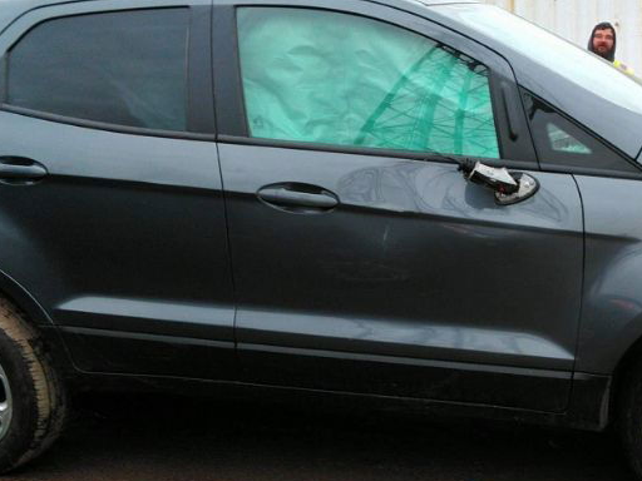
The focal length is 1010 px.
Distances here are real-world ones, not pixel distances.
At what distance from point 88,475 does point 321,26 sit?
1.88 metres

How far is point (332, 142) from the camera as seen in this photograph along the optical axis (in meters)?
3.33

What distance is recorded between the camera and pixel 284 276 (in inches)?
133

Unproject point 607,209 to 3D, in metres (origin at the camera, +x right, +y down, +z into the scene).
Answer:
(0.88, -0.10, 3.03)

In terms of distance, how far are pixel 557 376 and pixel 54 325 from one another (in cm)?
178

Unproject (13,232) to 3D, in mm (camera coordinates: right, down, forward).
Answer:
(-1066, -26, 3682)

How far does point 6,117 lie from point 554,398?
2.16 metres

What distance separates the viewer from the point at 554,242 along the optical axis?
3.06 m

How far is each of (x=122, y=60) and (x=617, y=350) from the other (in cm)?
198

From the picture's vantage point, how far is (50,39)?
3.81 m

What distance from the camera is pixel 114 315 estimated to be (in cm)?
360

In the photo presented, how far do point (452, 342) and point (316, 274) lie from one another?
0.50 meters

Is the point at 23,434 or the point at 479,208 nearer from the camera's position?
the point at 479,208

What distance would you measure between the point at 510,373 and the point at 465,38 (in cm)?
110

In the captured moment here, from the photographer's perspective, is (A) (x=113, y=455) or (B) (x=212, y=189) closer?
(B) (x=212, y=189)

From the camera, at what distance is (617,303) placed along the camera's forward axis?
3005mm

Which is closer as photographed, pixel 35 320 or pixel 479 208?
pixel 479 208

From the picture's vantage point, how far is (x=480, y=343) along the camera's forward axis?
316 centimetres

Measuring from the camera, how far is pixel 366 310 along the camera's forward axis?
3.29 meters

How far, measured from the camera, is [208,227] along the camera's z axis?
11.3ft

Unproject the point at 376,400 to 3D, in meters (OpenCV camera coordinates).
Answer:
(0.19, 0.53, 3.36)
